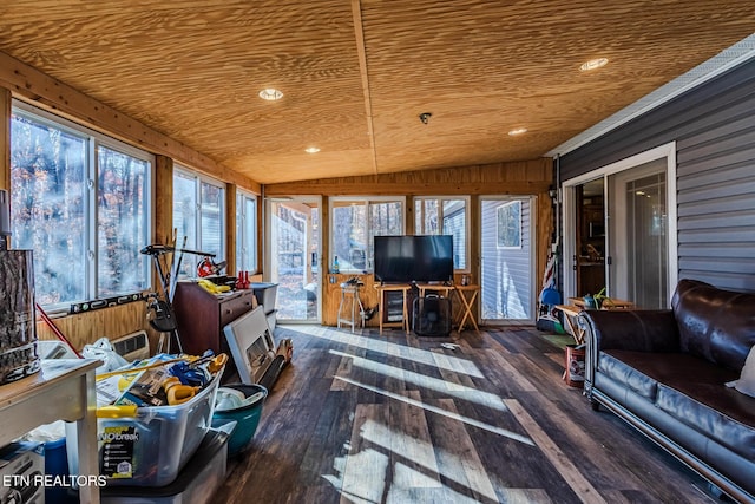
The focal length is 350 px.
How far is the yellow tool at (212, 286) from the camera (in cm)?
324.0
